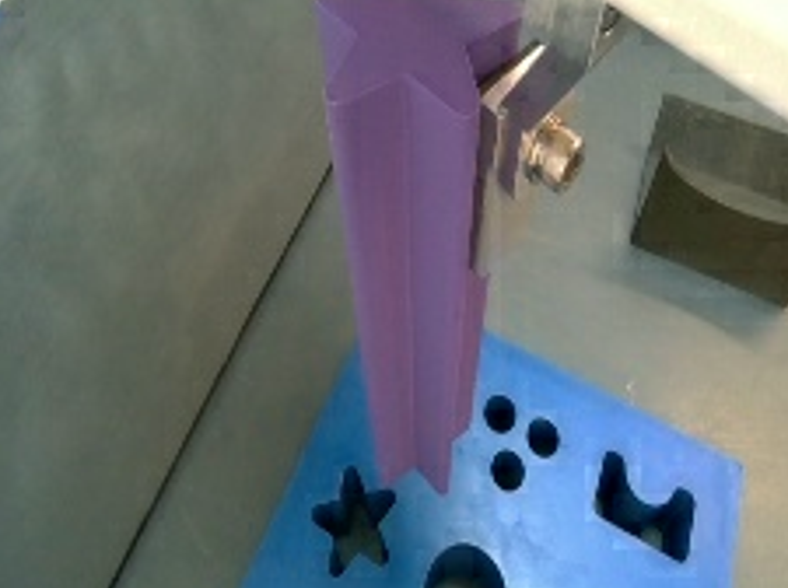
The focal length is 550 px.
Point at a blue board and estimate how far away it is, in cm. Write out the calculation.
Position in the image: (600, 537)
Opposite edges: (264, 540), (733, 540)
Size in pixels = 733 − 264 = 469 px
True size ≈ 25.1 cm
Depth = focal length × true size / size in pixels = 550 × 25.1 / 469 = 29.4 cm
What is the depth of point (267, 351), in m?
0.403
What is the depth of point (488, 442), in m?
0.316
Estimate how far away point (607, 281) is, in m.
0.424
